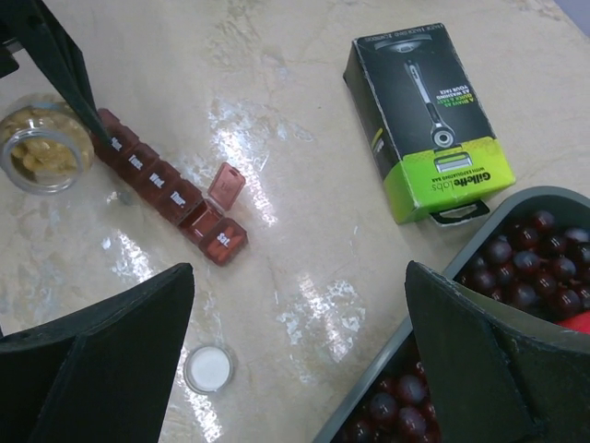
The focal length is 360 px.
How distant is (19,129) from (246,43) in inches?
10.69

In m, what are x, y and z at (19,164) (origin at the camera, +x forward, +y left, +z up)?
(0.225, 0.177, 0.039)

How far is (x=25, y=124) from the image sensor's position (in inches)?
8.33

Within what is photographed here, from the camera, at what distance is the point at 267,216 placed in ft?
1.161

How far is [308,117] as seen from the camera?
1.270 feet

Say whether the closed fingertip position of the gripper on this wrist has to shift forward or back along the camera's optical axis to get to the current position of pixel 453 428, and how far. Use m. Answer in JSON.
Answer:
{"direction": "back", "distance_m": 0.047}

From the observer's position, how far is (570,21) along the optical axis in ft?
1.442

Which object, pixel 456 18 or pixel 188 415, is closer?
pixel 188 415

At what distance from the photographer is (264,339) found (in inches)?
12.64

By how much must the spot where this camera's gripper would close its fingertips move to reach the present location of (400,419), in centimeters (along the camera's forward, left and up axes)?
(10.4, -7.1, -11.7)

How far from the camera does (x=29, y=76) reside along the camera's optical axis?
387 millimetres

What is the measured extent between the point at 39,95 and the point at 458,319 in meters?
0.280

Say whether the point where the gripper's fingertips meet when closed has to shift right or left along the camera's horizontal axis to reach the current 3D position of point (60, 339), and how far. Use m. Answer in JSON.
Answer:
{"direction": "left", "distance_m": 0.047}

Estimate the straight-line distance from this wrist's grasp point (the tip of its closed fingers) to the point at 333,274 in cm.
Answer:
19.5

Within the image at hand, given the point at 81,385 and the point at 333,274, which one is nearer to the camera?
the point at 81,385

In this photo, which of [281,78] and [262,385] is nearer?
[262,385]

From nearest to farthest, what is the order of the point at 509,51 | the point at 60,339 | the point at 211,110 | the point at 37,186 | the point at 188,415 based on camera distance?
1. the point at 60,339
2. the point at 37,186
3. the point at 188,415
4. the point at 211,110
5. the point at 509,51

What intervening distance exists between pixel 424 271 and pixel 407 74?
0.277 meters

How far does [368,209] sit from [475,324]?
275 mm

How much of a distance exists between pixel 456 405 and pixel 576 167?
0.393 meters

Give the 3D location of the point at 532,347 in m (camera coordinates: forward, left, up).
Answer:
(0.067, -0.043, -0.022)

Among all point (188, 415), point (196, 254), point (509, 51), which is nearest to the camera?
point (188, 415)

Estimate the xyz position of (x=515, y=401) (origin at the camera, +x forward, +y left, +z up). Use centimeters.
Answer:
(7.2, -4.3, -3.5)

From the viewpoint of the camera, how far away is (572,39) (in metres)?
0.432

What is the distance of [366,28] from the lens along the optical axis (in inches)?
16.71

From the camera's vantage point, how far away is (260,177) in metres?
0.365

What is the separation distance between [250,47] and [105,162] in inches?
8.03
